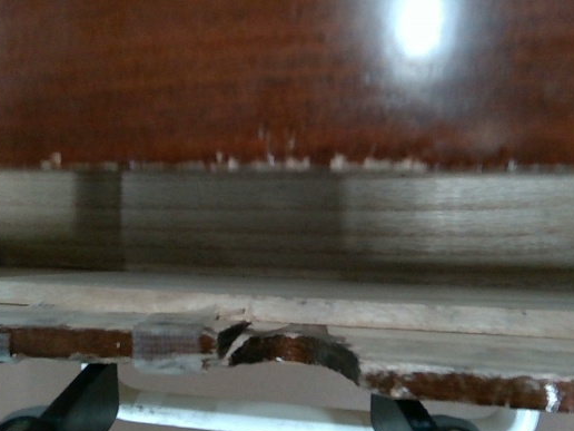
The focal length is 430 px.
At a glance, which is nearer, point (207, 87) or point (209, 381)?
point (207, 87)

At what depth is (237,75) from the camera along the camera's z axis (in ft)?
0.33

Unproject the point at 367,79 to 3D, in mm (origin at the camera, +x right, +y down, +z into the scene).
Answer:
(18, -30, 96)

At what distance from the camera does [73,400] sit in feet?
0.38

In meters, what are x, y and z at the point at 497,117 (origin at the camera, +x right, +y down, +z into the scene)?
(0.045, -0.021, 0.093)

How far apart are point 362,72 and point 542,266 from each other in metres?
0.11

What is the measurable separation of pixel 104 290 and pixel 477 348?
106 millimetres

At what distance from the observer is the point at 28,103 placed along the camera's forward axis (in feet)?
0.35

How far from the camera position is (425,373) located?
3.84 inches

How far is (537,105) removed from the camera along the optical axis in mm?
92

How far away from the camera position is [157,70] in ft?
0.33

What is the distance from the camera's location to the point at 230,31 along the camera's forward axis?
10.0cm

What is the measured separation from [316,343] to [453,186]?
0.09m

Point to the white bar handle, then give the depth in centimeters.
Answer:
(324, 427), 17.4 centimeters

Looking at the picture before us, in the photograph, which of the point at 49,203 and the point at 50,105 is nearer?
the point at 50,105

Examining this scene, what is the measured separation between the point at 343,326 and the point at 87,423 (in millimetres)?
80

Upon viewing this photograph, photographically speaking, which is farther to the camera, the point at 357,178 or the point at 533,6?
the point at 357,178

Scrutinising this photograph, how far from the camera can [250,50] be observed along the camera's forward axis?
0.10 metres
